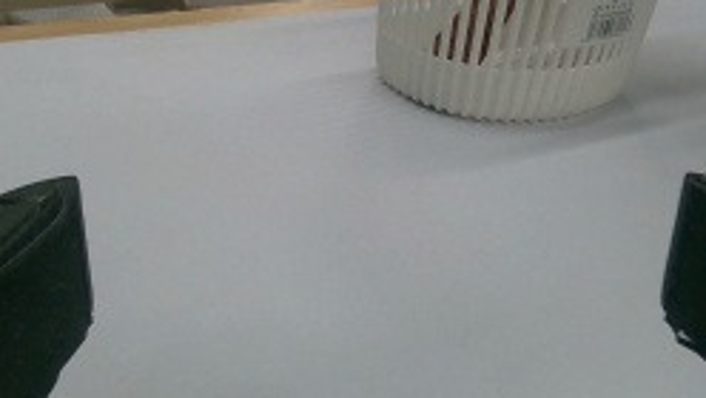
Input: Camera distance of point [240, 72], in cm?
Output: Around 35.7 centimetres
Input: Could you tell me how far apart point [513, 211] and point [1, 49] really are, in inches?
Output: Around 12.4 inches
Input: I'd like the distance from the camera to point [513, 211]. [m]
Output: Around 0.259 metres
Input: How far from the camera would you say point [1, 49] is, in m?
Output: Around 0.361 metres
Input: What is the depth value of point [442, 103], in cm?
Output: Around 32.4 centimetres
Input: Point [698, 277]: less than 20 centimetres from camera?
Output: Yes
